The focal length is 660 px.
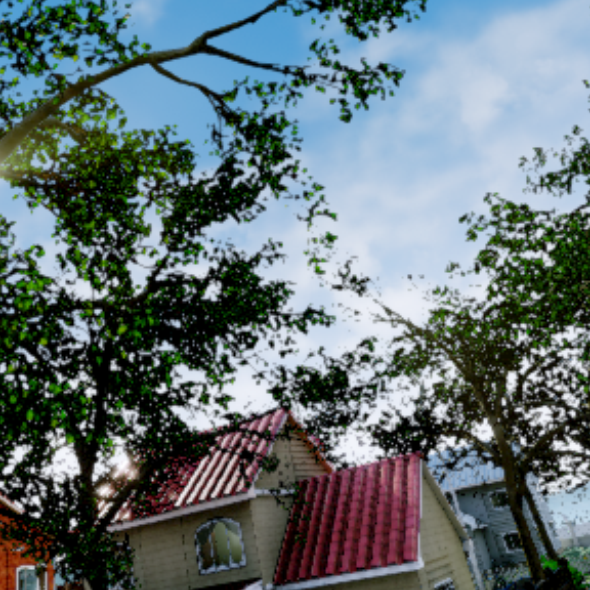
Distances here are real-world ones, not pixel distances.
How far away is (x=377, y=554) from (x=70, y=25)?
18.5 m

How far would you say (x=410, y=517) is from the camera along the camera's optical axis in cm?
2346

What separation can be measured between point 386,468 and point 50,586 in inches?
798

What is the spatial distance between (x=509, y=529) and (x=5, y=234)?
5073cm

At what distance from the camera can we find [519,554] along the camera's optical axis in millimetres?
54397

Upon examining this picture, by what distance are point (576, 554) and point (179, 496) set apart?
4304cm

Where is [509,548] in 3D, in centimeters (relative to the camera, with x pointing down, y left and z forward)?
(1884, -1604, 5485)

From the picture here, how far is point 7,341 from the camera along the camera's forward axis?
1279 centimetres

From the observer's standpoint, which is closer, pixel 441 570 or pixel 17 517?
pixel 17 517

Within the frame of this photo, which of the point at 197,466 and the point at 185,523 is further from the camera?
the point at 197,466

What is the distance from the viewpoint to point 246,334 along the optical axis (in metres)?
16.0

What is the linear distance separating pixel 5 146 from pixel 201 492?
14413 mm

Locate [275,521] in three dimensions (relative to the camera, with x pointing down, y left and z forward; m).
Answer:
(8.14, 0.88, 25.50)

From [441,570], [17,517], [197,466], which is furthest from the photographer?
[197,466]

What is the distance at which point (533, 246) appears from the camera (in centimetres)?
1076

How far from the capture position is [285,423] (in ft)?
94.5

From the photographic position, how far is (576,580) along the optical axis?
28.5 m

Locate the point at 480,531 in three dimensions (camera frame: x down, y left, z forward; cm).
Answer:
(1782, -1402, 5517)

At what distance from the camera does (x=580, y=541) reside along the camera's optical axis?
6316 centimetres

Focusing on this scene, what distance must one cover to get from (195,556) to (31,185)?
14478 millimetres

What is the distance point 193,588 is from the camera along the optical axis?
24613 millimetres

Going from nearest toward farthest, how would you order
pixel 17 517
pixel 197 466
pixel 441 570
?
pixel 17 517 → pixel 441 570 → pixel 197 466

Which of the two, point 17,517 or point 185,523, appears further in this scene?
point 185,523
